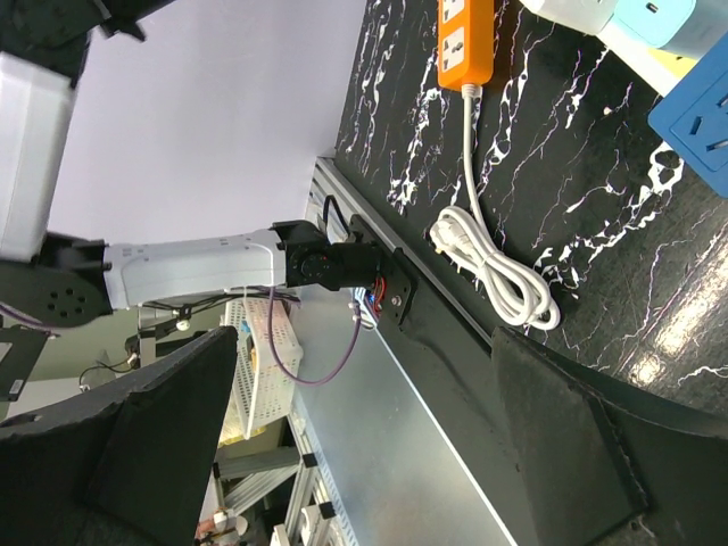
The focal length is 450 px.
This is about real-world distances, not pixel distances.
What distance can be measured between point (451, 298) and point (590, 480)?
1.404ft

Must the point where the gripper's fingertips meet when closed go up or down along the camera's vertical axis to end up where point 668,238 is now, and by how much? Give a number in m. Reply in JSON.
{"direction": "up", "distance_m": 0.046}

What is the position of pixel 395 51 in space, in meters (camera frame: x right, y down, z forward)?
(0.036, -0.302, 0.591)

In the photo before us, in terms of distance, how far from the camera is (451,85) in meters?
0.448

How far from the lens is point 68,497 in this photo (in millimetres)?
67

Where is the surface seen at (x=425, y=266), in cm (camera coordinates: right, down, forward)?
(7.0, -1.4, 54.4)

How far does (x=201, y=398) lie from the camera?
119mm

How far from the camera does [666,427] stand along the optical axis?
2.52 inches

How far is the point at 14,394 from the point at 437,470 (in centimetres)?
64.5

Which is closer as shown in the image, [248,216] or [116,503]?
[116,503]

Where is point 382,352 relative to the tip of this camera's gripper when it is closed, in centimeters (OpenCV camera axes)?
(2.2, 8.5, 48.0)

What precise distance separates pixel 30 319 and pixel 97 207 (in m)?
0.380

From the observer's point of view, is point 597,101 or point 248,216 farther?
point 248,216

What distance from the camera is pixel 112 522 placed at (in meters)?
0.078

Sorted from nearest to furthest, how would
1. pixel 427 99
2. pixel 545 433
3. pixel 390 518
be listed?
1. pixel 545 433
2. pixel 427 99
3. pixel 390 518

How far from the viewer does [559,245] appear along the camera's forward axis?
36.8cm

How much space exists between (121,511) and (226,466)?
2.559m

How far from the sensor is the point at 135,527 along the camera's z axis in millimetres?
85

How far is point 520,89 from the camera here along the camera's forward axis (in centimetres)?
40.2

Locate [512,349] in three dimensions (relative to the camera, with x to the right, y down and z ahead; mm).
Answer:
(41, 21, 127)

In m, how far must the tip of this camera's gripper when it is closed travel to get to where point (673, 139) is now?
0.175

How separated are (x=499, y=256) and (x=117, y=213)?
0.663 meters

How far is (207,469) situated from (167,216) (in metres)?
0.765

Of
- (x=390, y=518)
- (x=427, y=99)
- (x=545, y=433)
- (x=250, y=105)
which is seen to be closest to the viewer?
(x=545, y=433)

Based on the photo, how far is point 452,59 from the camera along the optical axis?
43.8 centimetres

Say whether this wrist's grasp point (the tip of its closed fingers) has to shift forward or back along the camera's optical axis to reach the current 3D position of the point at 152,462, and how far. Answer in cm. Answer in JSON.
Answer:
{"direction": "back", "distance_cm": 5.7}

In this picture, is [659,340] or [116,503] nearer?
[116,503]
